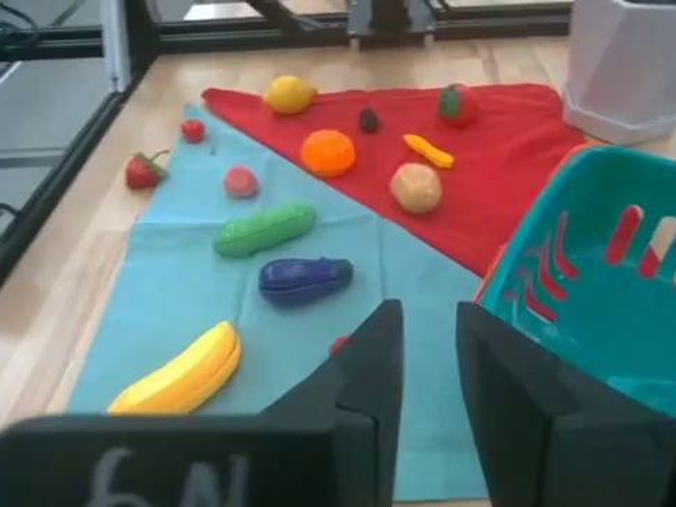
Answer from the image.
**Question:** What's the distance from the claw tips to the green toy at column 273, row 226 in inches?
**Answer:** 12.0

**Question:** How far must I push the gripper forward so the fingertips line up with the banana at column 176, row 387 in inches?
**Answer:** 5.6

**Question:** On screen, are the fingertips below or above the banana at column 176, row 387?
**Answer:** above

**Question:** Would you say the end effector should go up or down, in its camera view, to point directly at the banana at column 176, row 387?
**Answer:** down

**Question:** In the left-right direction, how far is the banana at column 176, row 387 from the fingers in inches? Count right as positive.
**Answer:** -5.8

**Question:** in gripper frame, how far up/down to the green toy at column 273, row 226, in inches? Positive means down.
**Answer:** 2.4

